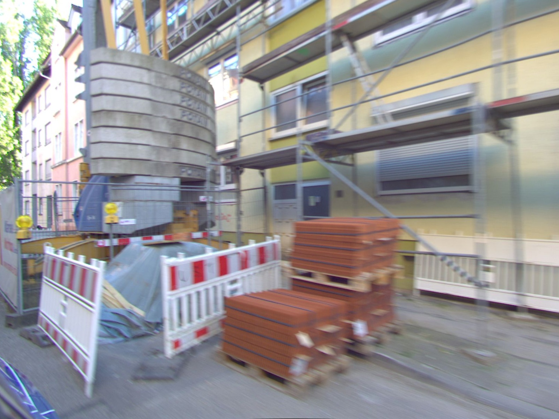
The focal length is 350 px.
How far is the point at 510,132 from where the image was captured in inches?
190

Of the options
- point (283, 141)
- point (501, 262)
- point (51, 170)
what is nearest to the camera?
point (501, 262)

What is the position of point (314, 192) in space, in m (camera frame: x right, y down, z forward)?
(0.78, -0.38, 7.81)

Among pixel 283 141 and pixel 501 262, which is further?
pixel 283 141

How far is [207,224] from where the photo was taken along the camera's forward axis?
7.98 meters

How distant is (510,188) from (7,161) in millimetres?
51277

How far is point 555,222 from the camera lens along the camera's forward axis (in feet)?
14.6

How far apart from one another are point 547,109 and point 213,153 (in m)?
6.32

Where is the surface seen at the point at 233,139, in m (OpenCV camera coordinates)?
(-1.29, -1.90, 9.76)

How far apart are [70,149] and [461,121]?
79.2 feet

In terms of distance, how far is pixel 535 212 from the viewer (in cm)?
461

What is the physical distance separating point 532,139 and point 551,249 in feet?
4.79

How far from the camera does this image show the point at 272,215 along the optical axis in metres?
8.61

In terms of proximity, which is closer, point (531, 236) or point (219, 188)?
point (531, 236)

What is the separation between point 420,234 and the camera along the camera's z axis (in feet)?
12.9

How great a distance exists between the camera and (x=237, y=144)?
31.0 ft

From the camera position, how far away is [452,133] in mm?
5061

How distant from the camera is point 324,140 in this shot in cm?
537

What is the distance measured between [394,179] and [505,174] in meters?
1.73

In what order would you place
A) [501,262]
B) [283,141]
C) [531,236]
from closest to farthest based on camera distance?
1. [531,236]
2. [501,262]
3. [283,141]

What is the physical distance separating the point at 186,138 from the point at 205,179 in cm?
94

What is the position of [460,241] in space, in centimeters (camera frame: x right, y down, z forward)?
(280, 48, 527)

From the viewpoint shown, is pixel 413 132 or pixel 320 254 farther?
pixel 320 254
